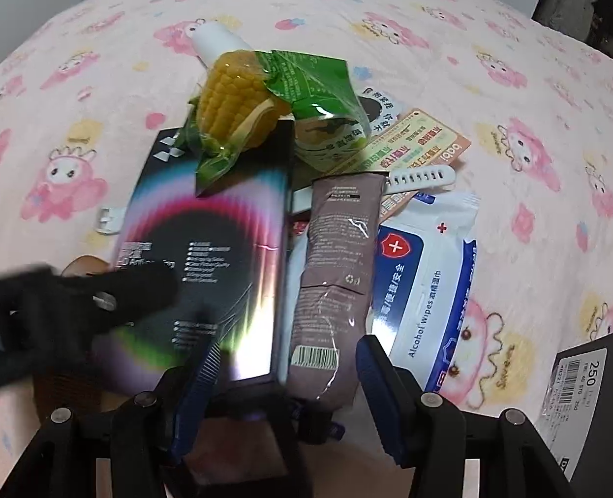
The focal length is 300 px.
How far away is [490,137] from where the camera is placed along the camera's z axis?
8.55 inches

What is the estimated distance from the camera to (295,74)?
14.0cm

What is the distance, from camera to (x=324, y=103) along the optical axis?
134mm

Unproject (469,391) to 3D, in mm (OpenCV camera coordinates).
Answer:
(90, 76, 134)

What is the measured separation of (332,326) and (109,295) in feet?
0.289

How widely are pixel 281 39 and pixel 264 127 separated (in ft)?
0.587

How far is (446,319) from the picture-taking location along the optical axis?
142 millimetres

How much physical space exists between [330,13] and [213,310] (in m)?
0.357

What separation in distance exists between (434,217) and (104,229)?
0.696ft

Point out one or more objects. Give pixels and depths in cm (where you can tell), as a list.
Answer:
- rainbow ring (212, 250)
- alcohol wipes pack (427, 280): 15.2 cm
- white label (575, 409)
- brown sachet (334, 270): 14.0 cm
- pink cartoon bedspread (512, 97): 25.4 cm
- white strap (417, 178): 18.7 cm

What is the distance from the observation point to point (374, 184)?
0.545 feet

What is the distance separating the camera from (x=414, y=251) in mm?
161

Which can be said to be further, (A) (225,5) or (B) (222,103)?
(A) (225,5)

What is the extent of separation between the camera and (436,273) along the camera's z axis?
0.155m

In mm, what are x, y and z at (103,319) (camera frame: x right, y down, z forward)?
(-58, 20, 71)

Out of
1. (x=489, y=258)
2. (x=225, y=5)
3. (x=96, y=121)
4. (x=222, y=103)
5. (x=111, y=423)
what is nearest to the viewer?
(x=111, y=423)

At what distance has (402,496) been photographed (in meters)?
0.111

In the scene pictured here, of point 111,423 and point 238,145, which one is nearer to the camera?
point 111,423
